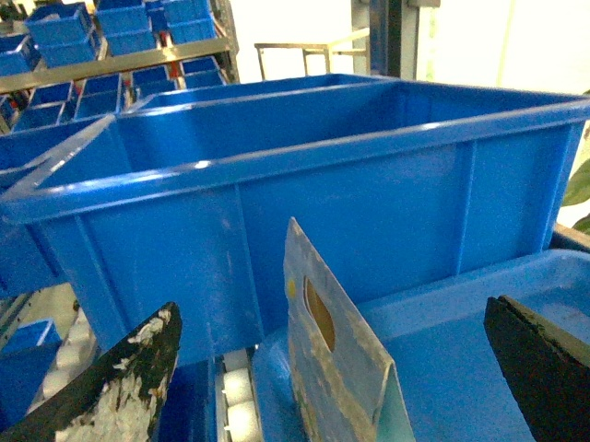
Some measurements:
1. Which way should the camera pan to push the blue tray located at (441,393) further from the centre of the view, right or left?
left
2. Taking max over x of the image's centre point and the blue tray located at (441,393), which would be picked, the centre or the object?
the object
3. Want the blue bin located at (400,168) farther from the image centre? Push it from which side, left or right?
left
